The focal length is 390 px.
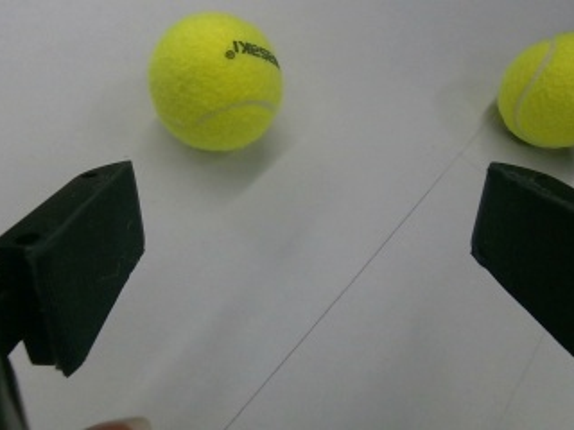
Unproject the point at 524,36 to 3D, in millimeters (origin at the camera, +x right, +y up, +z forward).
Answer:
(195, 146, 319)

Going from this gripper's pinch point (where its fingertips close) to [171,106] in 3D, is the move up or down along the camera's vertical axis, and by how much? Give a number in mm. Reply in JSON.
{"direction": "up", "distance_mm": 44}

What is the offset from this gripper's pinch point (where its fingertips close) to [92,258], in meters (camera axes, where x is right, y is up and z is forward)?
(-0.042, -0.013, -0.032)

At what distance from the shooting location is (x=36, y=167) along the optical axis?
0.195 m

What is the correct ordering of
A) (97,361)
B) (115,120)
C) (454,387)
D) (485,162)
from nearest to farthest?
(97,361) < (454,387) < (115,120) < (485,162)

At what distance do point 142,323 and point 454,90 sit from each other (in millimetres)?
250

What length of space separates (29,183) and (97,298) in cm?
14.8

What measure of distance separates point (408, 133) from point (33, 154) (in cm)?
21.5

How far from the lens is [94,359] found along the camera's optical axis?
0.162 meters

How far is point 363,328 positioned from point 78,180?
147 millimetres

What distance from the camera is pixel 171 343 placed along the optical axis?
0.170 metres

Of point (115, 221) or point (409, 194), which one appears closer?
point (115, 221)

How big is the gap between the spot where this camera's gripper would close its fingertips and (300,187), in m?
0.109

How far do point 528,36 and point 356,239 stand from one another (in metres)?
0.253

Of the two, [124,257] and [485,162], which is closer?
[124,257]

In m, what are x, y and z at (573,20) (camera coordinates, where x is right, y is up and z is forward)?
(0.252, 0.171, 0.342)

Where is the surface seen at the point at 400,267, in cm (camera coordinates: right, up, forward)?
(6.0, -2.8, 20.6)

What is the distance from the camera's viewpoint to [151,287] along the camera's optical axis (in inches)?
7.03

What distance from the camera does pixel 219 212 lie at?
0.201 m

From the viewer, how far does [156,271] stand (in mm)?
182

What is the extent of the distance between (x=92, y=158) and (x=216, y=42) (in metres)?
0.092

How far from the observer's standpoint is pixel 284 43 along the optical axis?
26.4 centimetres

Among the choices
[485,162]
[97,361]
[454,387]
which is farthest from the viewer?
[485,162]

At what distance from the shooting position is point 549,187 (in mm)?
80

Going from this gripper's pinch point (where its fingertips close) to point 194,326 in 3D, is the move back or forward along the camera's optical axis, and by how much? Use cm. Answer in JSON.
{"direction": "forward", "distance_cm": 6.7}

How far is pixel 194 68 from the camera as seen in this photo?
0.541 ft
